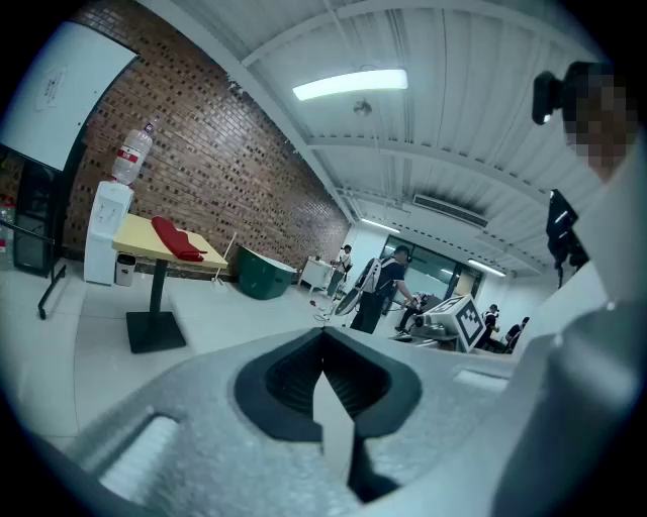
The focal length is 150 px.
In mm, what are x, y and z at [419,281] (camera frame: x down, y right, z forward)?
(917, 3247, 4726)

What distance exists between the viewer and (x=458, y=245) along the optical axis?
390.6 centimetres

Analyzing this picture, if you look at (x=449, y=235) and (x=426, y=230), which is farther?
(x=426, y=230)

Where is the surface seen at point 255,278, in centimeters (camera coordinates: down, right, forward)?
(33.9, -98.4, 207.0)

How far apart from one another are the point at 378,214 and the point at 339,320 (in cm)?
362.8

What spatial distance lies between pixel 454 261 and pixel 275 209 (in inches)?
222.60

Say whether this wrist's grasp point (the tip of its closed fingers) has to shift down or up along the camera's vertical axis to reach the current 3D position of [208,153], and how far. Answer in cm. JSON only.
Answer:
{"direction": "up", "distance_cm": 121.5}

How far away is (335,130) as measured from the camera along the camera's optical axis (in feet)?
7.106

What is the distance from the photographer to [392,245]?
16.572 ft

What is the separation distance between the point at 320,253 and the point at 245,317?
323.2 cm

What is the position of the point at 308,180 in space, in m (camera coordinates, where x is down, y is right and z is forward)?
(-1.535, -0.315, 2.967)

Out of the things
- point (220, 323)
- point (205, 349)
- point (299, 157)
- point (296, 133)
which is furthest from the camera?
point (299, 157)

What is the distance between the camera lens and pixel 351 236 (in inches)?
214.47

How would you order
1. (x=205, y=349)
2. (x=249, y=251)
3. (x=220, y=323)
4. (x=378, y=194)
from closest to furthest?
(x=205, y=349), (x=220, y=323), (x=249, y=251), (x=378, y=194)

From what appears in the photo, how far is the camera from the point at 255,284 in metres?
2.090

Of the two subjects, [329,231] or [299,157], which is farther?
[329,231]

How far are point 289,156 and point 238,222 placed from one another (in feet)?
4.634

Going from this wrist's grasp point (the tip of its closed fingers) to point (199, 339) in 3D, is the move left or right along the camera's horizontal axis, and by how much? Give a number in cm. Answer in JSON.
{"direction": "left", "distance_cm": 101.7}

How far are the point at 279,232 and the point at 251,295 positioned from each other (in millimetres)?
1276

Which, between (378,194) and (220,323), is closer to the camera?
(220,323)

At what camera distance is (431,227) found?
3901mm

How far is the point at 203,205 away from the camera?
153.7 centimetres

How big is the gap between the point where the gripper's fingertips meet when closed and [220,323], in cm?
168.0

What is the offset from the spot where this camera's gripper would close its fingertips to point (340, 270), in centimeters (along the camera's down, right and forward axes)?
(39.6, 45.4, 426.7)

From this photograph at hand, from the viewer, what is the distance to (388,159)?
2.318 meters

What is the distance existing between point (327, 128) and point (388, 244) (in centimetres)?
411.2

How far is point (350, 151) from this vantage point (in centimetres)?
257.0
